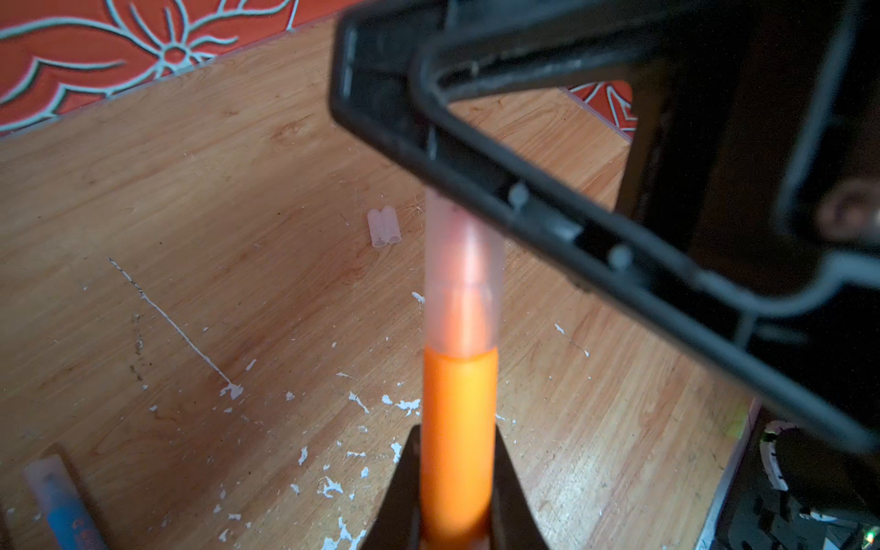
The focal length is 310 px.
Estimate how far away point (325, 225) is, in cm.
33.0
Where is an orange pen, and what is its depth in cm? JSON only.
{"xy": [453, 505], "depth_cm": 6.3}
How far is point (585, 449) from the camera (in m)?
0.273
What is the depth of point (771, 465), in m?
0.273
